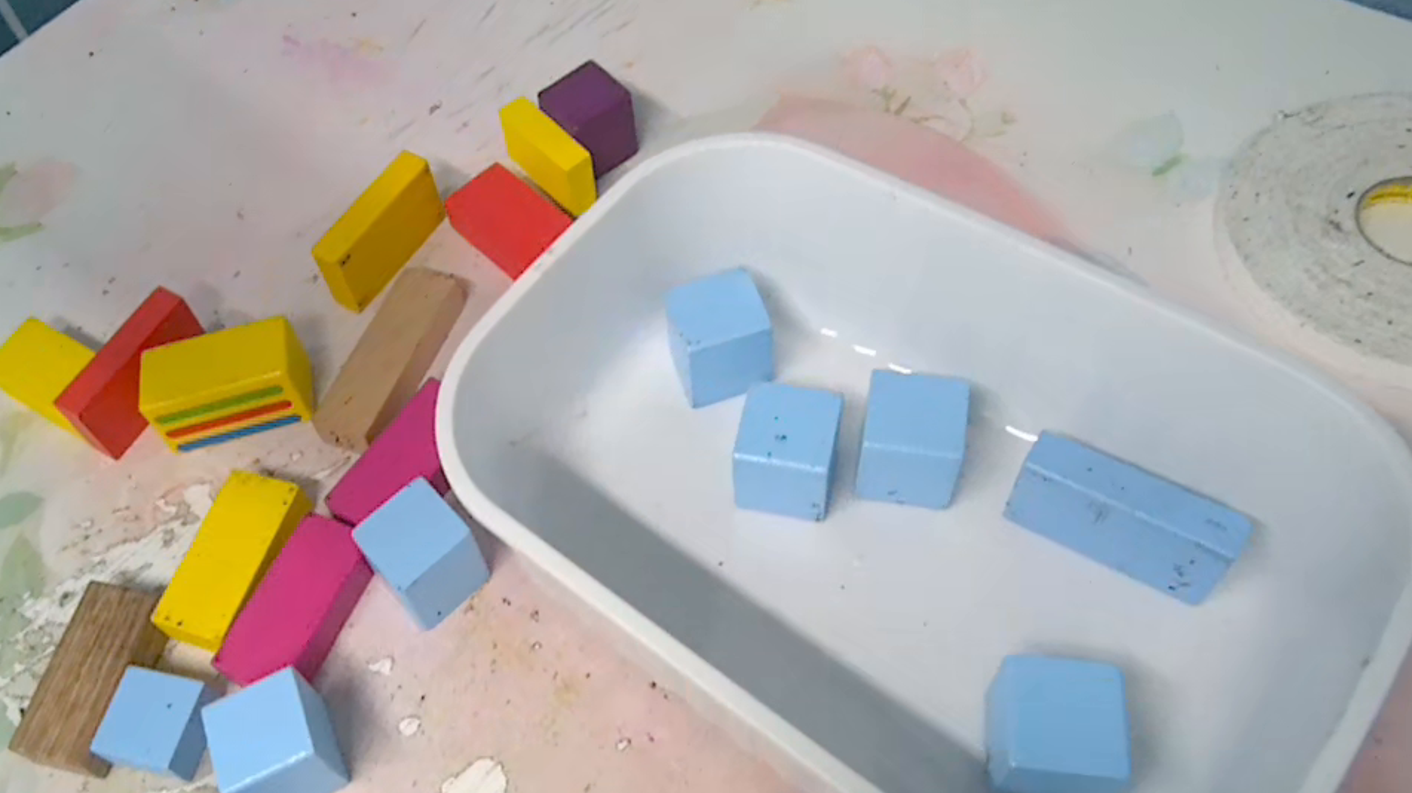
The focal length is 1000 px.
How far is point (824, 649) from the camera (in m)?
0.32
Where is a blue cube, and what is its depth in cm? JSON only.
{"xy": [915, 429], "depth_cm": 31.4}
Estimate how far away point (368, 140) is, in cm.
47.7
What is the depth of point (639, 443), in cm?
36.4
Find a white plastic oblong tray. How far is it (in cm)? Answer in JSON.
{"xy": [845, 627], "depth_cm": 31.8}
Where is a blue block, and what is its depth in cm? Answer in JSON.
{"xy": [1093, 504], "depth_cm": 29.7}
